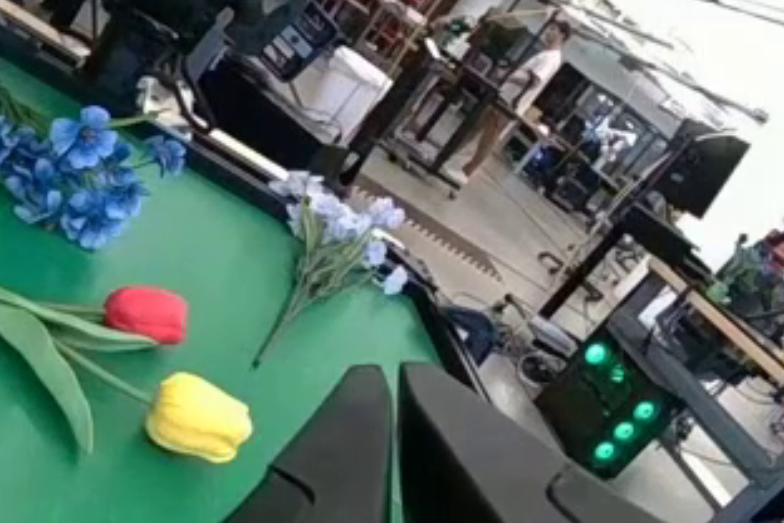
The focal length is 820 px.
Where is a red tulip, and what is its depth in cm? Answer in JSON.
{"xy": [147, 310], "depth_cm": 43.5}
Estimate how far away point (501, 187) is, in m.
5.547
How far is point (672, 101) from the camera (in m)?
5.097
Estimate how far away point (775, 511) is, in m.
3.096
